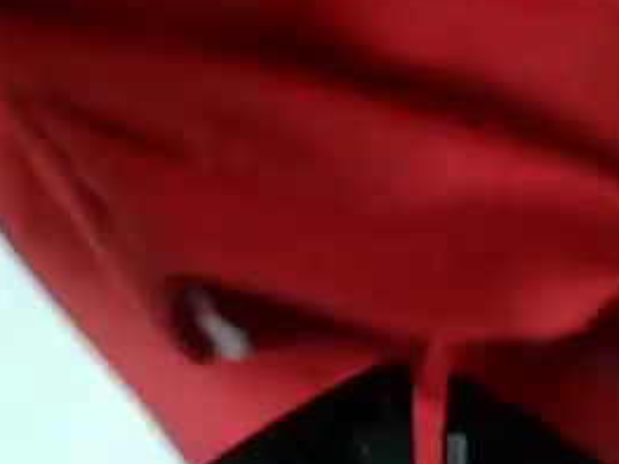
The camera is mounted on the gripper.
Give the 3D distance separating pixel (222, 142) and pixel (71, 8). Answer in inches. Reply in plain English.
Just about 1 inch.

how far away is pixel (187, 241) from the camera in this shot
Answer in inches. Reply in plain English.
It's roughly 5 inches from the lens.

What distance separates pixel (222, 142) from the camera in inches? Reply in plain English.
Depth: 5 inches.

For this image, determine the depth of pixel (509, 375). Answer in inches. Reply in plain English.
The depth is 5 inches.

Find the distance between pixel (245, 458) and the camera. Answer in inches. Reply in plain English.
Roughly 5 inches.

